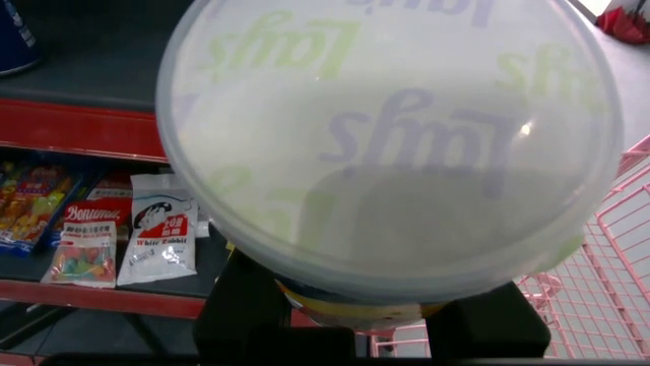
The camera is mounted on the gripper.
> How far is the point at (141, 38) from me, looking through this camera in millimeters? Number only.
340
> How far is the point at (77, 177) from me, looking through this camera in millimeters? Number only.
699
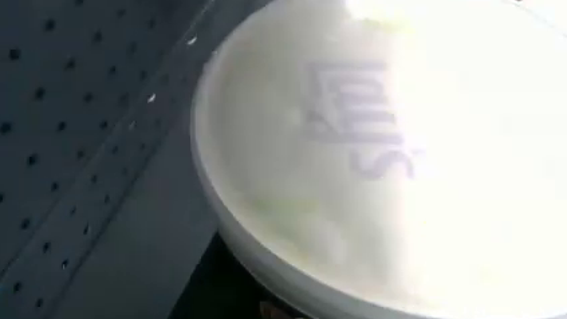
> How far is the point at (62, 216) from me, looking through this camera in millimeters? Number only.
280
> How far is the point at (60, 169) from me, looking through this camera in millimeters? Number only.
275
